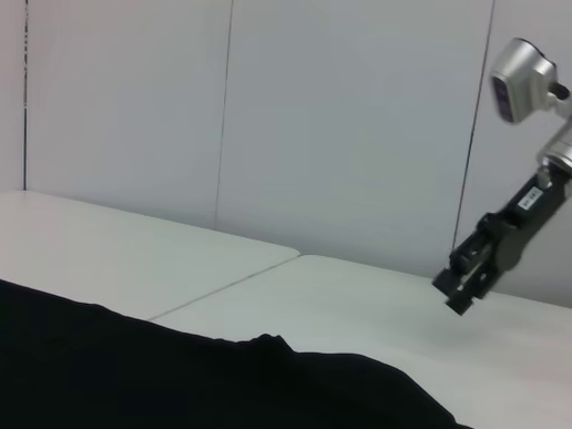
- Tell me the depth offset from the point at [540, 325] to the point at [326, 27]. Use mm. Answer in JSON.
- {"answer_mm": 154}
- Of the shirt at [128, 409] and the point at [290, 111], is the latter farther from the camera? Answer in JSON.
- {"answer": true}
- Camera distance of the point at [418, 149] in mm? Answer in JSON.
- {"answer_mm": 869}
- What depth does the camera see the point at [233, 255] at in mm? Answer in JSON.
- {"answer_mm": 868}
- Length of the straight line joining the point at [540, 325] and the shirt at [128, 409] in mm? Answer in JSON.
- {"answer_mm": 472}
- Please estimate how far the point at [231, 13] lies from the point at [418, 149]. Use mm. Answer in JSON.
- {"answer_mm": 317}
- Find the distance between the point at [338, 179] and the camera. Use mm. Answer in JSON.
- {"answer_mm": 914}
